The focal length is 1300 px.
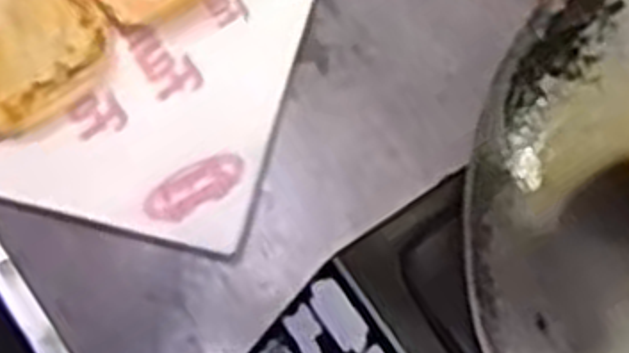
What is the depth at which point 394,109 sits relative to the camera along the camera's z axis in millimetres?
695

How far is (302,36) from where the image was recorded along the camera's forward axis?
70.4cm

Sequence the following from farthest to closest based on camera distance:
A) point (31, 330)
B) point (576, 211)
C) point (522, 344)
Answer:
point (31, 330)
point (576, 211)
point (522, 344)

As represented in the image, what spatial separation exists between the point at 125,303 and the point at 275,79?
14.1 centimetres

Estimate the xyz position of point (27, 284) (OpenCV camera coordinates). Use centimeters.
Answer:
(-14.6, 5.5, 67.6)

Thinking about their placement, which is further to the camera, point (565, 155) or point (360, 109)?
point (360, 109)

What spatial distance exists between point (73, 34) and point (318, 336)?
220mm

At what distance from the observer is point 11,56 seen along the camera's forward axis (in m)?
0.68

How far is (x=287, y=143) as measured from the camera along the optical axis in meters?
0.69

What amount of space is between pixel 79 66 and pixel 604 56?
0.28 m

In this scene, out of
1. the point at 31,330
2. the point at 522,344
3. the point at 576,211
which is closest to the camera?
the point at 522,344

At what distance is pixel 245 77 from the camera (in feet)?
2.28

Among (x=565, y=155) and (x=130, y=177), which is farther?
(x=130, y=177)

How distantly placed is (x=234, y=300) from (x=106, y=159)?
10.1cm

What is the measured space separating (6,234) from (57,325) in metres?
0.05

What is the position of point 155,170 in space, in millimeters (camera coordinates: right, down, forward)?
(-82, -3, 681)

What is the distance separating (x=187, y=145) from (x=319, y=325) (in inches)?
6.16

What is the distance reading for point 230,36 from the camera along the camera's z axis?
705mm

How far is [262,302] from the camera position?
26.06 inches

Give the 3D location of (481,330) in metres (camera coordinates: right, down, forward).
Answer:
(0.065, 0.060, 0.505)

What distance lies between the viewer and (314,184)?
0.68 m

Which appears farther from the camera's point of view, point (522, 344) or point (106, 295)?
point (106, 295)

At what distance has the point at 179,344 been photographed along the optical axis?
0.66 m
